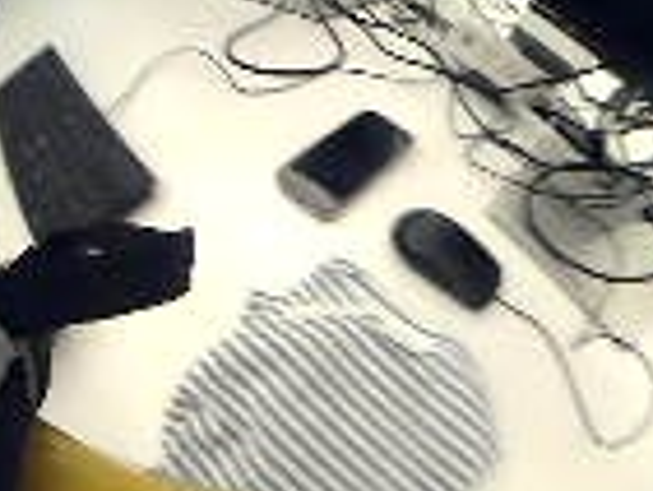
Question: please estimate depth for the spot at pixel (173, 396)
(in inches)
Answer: Close to 9.2 in.

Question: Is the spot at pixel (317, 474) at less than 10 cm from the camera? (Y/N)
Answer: N

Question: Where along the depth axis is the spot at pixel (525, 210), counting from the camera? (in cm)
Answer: Around 32.6 cm.

